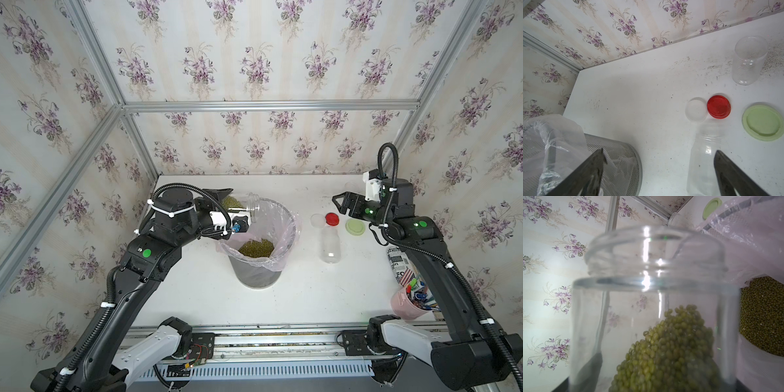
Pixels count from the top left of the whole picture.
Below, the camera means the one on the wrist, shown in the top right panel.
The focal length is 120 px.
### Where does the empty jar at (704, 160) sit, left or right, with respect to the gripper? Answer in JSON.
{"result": "right"}

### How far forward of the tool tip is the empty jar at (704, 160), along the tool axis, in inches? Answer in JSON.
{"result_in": 5.7}

